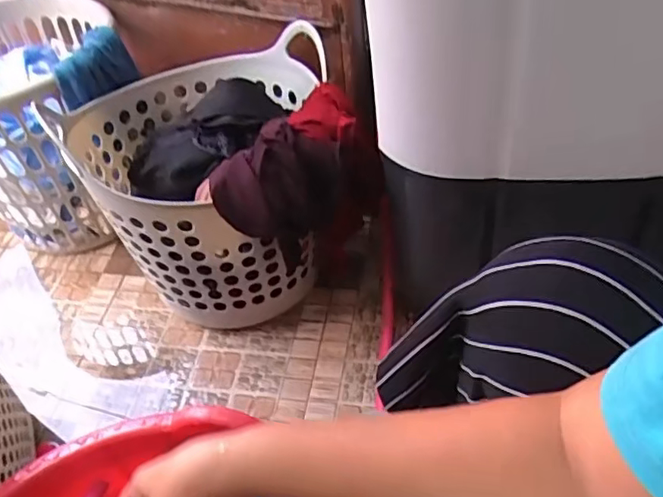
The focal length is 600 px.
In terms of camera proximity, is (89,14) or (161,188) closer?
(161,188)

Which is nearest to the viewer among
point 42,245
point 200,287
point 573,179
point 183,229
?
point 573,179

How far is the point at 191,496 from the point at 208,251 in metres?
0.521

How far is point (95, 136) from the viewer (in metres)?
0.959

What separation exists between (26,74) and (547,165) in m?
0.830

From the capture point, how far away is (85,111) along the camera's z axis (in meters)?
0.931

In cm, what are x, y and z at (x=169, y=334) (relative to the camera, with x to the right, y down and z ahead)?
(-27.5, 14.8, 102.0)

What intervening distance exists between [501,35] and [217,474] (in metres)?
0.448

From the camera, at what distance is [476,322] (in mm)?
425

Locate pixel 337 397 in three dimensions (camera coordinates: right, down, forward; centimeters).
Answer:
(0.9, 23.2, 91.0)

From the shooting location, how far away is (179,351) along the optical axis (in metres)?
0.994

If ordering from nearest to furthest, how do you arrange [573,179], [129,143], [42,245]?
1. [573,179]
2. [129,143]
3. [42,245]

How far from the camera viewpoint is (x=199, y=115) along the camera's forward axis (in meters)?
0.871

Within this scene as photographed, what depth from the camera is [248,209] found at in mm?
746

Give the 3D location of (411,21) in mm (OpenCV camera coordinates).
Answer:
(71, -198, 554)

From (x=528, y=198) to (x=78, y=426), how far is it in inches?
30.32

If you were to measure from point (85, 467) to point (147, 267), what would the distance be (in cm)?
38.2

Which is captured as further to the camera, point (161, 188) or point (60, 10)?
point (60, 10)

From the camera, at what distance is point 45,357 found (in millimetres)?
1057

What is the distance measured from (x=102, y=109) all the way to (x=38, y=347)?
43.3 cm

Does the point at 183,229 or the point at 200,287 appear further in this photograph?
the point at 200,287

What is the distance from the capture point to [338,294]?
1.053m

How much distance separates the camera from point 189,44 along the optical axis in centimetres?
111.3
